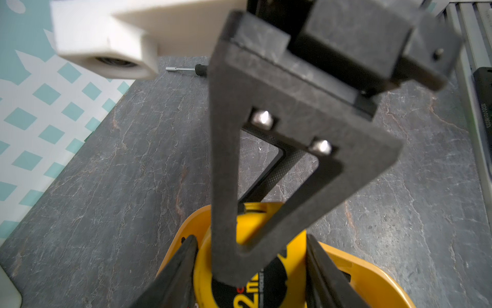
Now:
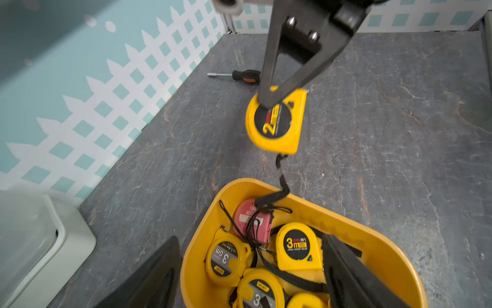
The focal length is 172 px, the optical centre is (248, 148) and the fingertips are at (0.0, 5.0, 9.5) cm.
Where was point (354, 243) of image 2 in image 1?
[342, 267]
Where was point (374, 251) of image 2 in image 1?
[363, 278]
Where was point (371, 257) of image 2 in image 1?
[361, 282]
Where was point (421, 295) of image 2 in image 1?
out of view
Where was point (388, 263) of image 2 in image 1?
[378, 289]
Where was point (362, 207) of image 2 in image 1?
[347, 221]
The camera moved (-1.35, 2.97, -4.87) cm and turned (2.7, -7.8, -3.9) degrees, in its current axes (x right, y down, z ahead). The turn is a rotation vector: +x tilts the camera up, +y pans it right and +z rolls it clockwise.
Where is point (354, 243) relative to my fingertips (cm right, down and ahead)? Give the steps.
Match in image 1: (342, 267)
Lens distortion: small
Without the rotation = (342, 267) rotated by (-2.7, 7.8, 3.9) degrees = (369, 299)
Shift in y = 299 - 243 = 56 px
Pixels from centre = 299 - 148 = 151 px
Depth = (focal length · move down - pixels from centre · move ahead) / shift = (172 · 2.97 - 151 · (-4.87)) / 56 = (510.84 - (-735.37)) / 56 = 1246.21 / 56 = 22.3 cm
Right of the camera ≈ 13.7 cm
Down from the camera ≈ 11.4 cm
Offset = (right, down, depth) - fingertips = (13.7, 11.4, 22.3) - (0.0, 5.0, 9.5) = (13.7, 6.4, 12.8) cm
If I closed now, would that point be between the fingertips? no
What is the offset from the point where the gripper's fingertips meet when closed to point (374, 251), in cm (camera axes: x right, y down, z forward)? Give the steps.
Match in image 1: (363, 278)
Lens distortion: small
Without the rotation = (363, 278) rotated by (-2.7, 7.8, 3.9) degrees = (395, 316)
Shift in y = 316 - 251 = 65 px
Pixels from centre = 316 - 148 = 168 px
Depth = (focal length · move down - pixels from centre · move ahead) / shift = (172 · 2.97 - 168 · (-4.87)) / 65 = (510.84 - (-818.16)) / 65 = 1329 / 65 = 20.4 cm
Right of the camera ≈ 14.9 cm
Down from the camera ≈ 11.4 cm
Offset = (right, down, depth) - fingertips = (14.9, 11.4, 20.4) - (0.0, 5.0, 9.5) = (14.9, 6.4, 10.9) cm
If I closed now, would that point be between the fingertips? no
